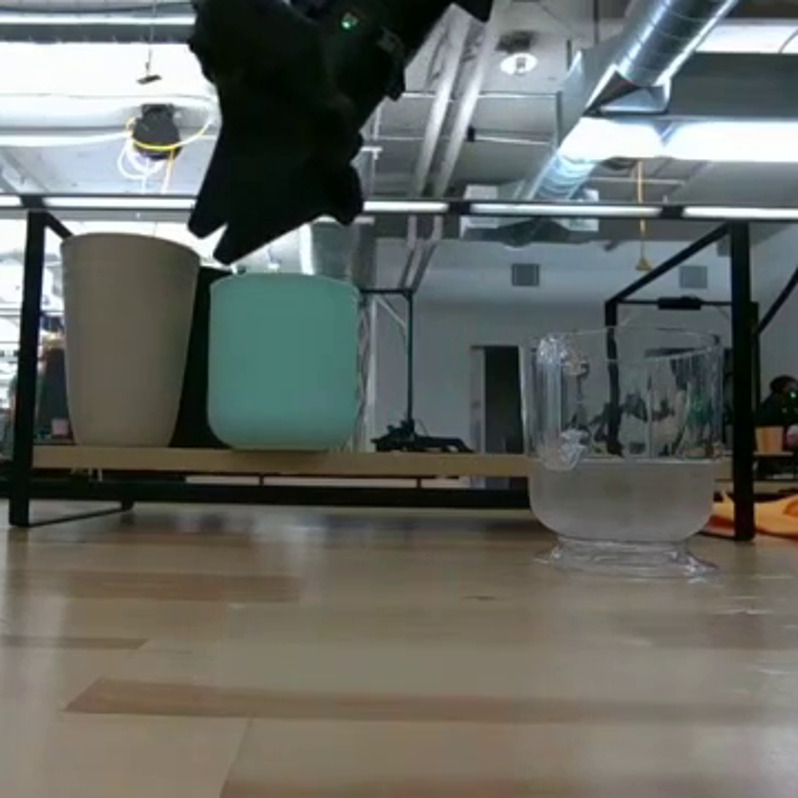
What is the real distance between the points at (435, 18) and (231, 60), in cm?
11.8
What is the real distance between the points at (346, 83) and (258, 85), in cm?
5.6
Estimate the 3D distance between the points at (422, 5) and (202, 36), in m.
0.120
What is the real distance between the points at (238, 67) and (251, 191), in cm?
10.0
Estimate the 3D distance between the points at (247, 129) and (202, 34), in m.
0.070
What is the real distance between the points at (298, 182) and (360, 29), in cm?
9.1
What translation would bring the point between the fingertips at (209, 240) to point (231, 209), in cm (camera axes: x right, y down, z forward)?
1.6, -1.0, -2.7
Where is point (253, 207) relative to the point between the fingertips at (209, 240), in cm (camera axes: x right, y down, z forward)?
2.2, -2.6, 2.6
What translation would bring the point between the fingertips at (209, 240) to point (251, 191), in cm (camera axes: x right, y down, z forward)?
2.7, -1.8, -3.2
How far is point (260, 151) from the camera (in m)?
0.367
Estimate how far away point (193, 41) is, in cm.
40.6
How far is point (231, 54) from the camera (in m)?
0.411
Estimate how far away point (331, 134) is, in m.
0.424
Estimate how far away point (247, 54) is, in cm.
40.5
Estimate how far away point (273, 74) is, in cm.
34.8
